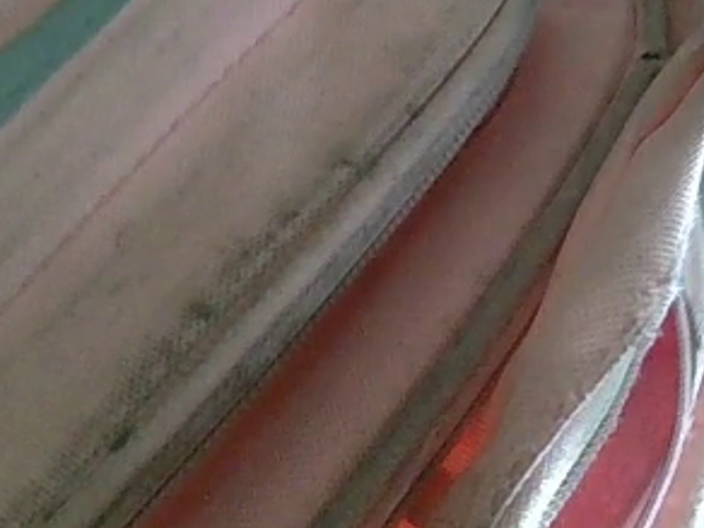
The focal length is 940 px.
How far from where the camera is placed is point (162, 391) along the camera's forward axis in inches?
5.96

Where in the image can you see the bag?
[107, 203]

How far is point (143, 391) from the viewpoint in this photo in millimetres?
152

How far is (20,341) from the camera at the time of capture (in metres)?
0.16

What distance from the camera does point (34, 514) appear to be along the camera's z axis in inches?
5.74

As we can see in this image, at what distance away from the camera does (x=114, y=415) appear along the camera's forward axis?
0.15 metres
